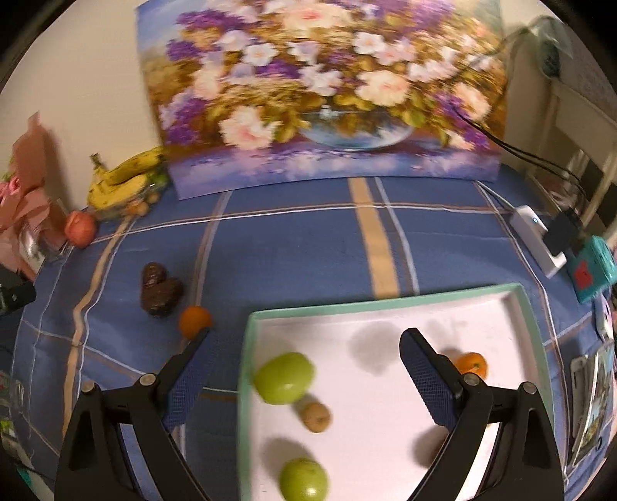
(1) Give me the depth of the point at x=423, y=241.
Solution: Approximately 10.2 inches
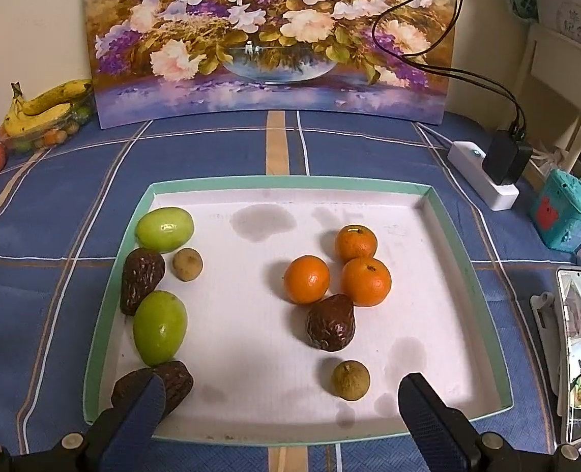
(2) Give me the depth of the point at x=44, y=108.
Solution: Approximately 16.2 inches
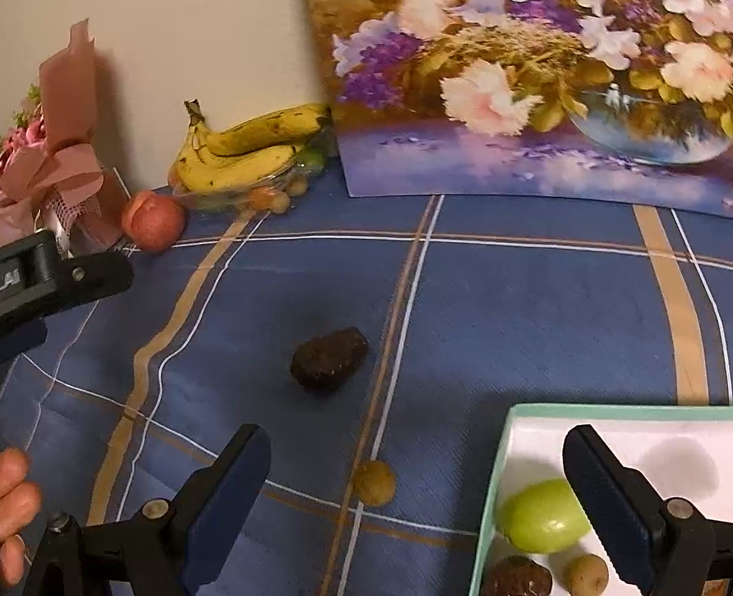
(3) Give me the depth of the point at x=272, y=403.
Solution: Approximately 10.4 inches
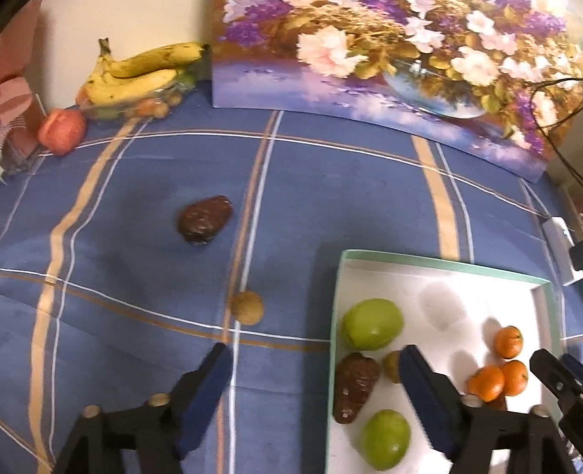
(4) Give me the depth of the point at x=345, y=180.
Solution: Approximately 11.0 inches
